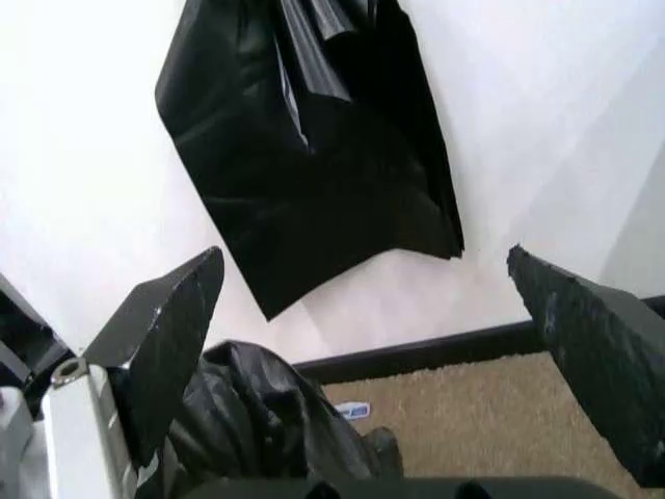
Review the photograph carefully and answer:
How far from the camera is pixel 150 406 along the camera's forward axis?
0.075 meters

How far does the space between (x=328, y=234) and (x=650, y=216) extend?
1.330 feet

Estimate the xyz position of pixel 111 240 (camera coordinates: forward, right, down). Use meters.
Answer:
(0.617, -0.394, -0.018)

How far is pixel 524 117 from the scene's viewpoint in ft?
1.275

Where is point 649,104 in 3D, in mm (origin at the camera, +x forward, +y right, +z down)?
(358, 348, -120)

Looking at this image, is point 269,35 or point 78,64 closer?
point 269,35

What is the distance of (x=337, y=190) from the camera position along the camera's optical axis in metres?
0.429

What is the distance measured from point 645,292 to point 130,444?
62.4 centimetres

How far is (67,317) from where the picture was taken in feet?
2.493

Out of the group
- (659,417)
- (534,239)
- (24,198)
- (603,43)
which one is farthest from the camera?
(24,198)

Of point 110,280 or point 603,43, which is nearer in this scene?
point 603,43

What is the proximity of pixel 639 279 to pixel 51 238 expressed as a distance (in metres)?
0.977

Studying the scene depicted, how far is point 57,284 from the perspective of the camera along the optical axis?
27.97 inches

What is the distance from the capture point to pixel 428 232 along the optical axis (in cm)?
42.7

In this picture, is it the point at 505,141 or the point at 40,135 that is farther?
the point at 40,135

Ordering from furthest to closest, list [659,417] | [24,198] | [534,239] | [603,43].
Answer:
[24,198], [534,239], [603,43], [659,417]

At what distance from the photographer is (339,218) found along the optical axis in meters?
0.458

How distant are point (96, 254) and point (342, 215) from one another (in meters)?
0.501

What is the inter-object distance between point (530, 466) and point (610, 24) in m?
0.411

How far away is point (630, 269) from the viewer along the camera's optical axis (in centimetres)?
45.2

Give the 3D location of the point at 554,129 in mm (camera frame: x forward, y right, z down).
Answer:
(388, 265, -108)

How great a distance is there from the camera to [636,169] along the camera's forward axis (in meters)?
0.391

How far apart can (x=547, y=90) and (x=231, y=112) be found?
35.6 cm
